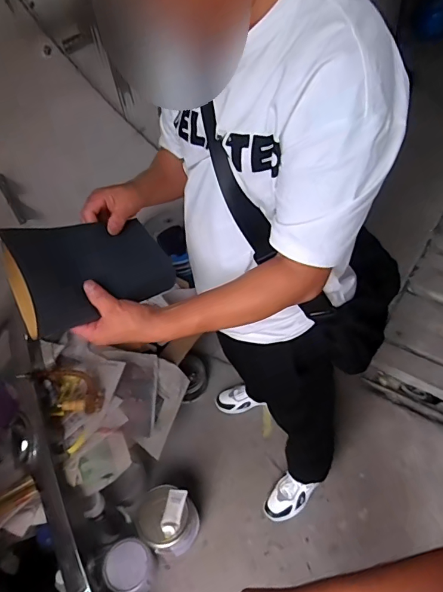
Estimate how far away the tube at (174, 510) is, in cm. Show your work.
Edge pixels: (177, 489), (165, 537)
True span ≈ 13.9 cm
Apparent span = √((177 - 165)² + (537 - 489)²) = 49 px
Focal length ≈ 430 px
Distance = focal length · true span / apparent span = 430 · 13.9 / 49 = 122.0 cm
